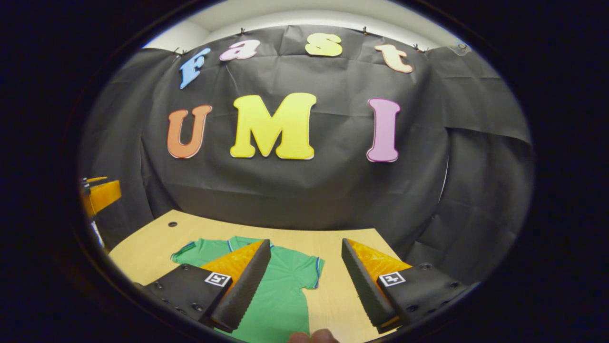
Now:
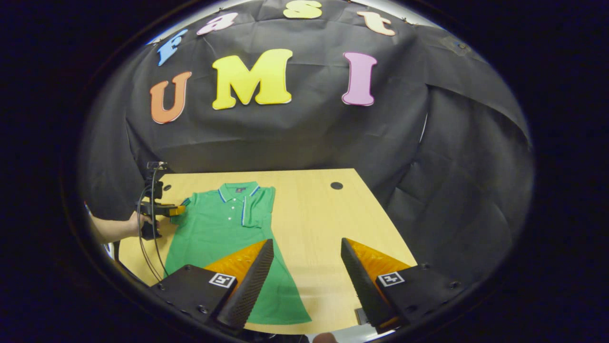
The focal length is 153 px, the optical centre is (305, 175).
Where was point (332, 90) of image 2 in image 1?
[357, 145]
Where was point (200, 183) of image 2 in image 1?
[209, 230]
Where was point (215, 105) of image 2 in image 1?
[233, 152]
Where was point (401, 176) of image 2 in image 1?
[421, 231]
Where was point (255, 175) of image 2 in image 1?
[269, 232]
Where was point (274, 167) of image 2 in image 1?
[290, 226]
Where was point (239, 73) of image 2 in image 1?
[261, 117]
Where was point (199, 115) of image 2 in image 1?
[216, 158]
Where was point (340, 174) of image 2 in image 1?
[360, 233]
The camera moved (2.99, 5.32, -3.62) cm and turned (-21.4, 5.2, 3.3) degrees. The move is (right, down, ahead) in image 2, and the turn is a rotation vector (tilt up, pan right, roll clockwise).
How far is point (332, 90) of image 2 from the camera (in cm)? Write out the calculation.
Match in image 1: (357, 145)
Lens distortion: too large to triangulate
Depth by eye ≈ 53.4 cm
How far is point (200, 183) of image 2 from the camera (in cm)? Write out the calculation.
Match in image 1: (209, 230)
Lens distortion: too large to triangulate
Depth by eye ≈ 61.4 cm
